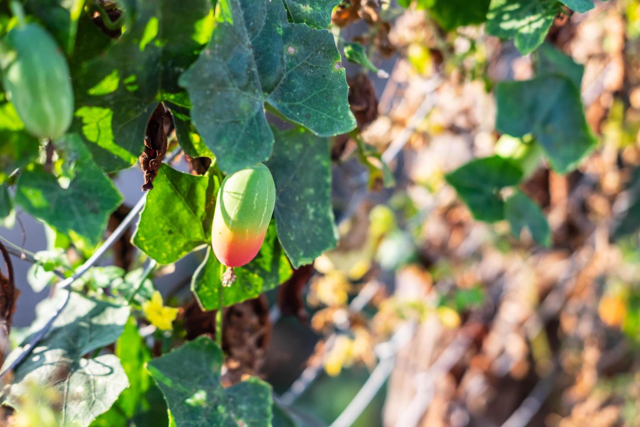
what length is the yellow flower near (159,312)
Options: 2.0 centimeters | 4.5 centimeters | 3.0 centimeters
2.0 centimeters
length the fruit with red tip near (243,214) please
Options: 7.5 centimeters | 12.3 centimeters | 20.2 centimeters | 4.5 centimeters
4.5 centimeters
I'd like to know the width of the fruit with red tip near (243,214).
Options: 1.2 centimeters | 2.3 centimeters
2.3 centimeters
